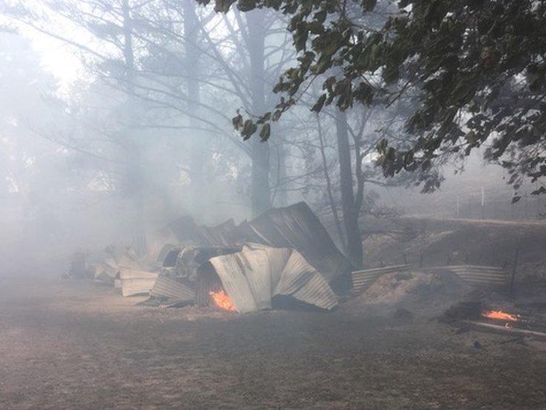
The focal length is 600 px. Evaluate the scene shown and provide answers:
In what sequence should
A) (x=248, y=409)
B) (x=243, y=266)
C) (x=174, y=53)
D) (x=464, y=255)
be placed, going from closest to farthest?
(x=248, y=409), (x=243, y=266), (x=464, y=255), (x=174, y=53)

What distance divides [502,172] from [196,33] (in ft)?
80.2

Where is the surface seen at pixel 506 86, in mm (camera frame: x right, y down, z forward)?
(3879, -1967, 9915)

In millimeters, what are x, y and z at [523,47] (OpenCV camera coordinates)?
(1706, -1073, 4076)

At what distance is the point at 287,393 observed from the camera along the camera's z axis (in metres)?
7.55

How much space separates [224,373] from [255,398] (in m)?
1.38

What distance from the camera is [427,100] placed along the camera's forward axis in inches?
173

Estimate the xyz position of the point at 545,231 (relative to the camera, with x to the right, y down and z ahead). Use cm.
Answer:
(739, 73, 1622)

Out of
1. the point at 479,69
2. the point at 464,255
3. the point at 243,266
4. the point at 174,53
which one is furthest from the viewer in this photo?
the point at 174,53

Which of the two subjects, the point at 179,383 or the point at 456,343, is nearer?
the point at 179,383

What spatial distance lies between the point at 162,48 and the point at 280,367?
18.7 meters

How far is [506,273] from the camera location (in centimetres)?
1360

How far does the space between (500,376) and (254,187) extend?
16203mm

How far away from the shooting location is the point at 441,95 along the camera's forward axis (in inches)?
165

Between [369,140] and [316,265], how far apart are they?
15.8 ft

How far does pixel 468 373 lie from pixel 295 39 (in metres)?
5.86

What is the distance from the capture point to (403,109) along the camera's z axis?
12.6m

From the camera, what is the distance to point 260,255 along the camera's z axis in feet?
48.4

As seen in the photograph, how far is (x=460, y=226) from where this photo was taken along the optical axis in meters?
20.2

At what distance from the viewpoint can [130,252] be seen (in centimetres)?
2337

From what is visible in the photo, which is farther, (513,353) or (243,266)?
(243,266)

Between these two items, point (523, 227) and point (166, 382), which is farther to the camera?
point (523, 227)

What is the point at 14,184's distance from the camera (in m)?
63.7
